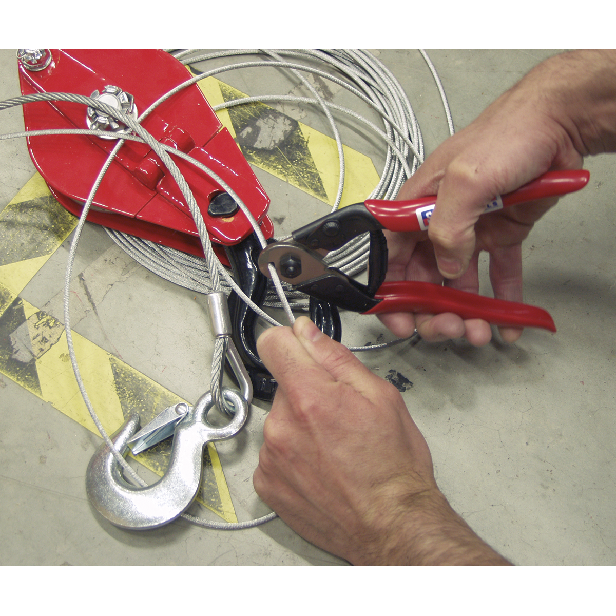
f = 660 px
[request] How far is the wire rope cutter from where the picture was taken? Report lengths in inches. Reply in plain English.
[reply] Looks like 15.0 inches.
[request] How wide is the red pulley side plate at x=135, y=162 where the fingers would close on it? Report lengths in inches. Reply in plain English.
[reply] Best guess: 4.4 inches.
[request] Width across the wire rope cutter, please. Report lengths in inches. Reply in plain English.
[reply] Close to 2.4 inches.
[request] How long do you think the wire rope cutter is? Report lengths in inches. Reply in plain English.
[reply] It's about 7.3 inches long.
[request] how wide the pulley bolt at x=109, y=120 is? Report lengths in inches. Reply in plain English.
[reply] Best guess: 1.3 inches.
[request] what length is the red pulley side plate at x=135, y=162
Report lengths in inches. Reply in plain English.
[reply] It comes to about 7.6 inches.
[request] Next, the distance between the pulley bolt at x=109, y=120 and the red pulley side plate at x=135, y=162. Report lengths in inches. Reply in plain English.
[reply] roughly 1.2 inches
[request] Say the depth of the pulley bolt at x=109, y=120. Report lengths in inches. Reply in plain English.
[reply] Looks like 16.1 inches.
